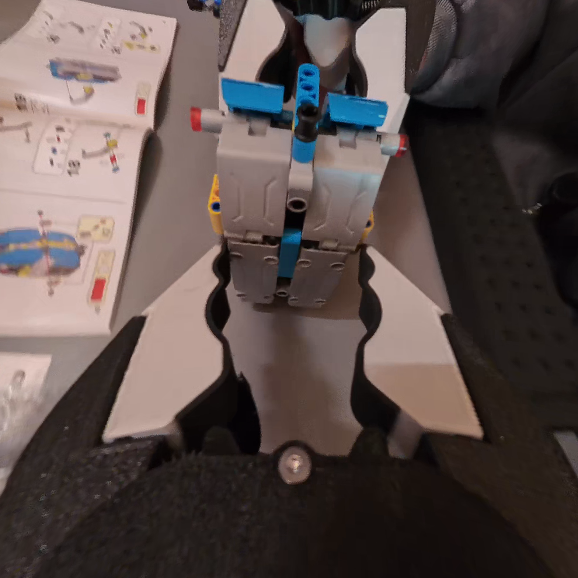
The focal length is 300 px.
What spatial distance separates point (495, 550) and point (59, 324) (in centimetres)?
22.0

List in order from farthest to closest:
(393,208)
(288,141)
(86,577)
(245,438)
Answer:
(393,208), (245,438), (288,141), (86,577)

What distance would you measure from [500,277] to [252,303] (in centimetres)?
20.5

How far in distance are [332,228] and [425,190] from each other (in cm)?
22.4

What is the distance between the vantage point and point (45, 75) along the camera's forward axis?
244mm

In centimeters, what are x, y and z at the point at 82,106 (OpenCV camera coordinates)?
(-17.0, -15.4, 24.5)

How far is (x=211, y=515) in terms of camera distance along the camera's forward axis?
1.91 inches

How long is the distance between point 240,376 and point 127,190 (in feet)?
0.519

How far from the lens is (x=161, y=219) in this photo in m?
0.228

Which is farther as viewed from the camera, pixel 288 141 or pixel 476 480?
pixel 288 141

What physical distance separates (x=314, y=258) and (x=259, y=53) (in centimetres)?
10.8

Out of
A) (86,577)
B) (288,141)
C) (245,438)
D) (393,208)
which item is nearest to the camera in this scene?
(86,577)

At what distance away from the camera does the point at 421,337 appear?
8.2 cm

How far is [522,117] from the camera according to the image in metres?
0.315

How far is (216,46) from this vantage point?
1.074 feet

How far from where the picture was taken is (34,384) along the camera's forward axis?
0.174 metres

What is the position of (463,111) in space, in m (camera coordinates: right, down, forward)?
(0.212, -0.216, 0.334)

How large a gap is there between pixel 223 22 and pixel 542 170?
0.348 m

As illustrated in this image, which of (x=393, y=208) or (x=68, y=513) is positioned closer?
(x=68, y=513)

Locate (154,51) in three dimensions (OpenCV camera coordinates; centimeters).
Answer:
(-13.7, -24.9, 29.8)

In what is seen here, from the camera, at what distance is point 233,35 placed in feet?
0.472

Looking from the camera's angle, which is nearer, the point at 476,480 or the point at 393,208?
the point at 476,480

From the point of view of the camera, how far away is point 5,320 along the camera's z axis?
181mm
